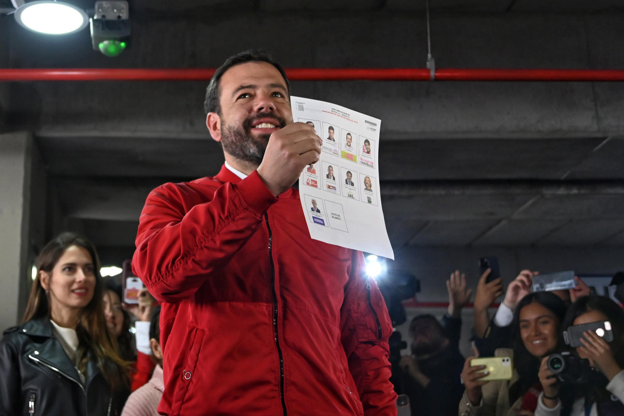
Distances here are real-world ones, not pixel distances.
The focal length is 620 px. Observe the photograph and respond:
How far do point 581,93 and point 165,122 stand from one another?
7.94 feet

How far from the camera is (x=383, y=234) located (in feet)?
3.63

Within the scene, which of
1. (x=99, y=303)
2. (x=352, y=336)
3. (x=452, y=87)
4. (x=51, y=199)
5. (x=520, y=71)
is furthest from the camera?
(x=51, y=199)

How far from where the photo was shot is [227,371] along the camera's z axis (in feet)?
3.16

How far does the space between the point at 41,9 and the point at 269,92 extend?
1.93m

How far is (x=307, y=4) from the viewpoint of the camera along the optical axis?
358 centimetres

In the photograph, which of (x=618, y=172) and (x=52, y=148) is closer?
(x=52, y=148)

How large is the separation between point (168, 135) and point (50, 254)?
127cm

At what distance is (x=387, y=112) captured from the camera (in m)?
3.56

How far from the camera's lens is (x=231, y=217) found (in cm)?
91

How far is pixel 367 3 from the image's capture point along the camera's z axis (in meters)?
3.56

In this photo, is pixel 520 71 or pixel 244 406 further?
pixel 520 71

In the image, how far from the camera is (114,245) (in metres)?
6.73

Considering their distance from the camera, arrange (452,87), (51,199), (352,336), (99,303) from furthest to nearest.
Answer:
(51,199) → (452,87) → (99,303) → (352,336)

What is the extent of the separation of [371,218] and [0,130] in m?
3.03

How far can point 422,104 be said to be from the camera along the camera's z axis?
3.59m

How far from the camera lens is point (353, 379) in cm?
122

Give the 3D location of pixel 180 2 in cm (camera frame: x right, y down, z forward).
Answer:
(-75, -116, 349)

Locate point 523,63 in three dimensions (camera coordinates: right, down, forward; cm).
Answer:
(124, -84, 361)

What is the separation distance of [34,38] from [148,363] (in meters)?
1.98

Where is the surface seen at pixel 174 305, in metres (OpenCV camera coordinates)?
(-0.25, 0.17, 1.10)

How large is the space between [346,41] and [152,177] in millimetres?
1766
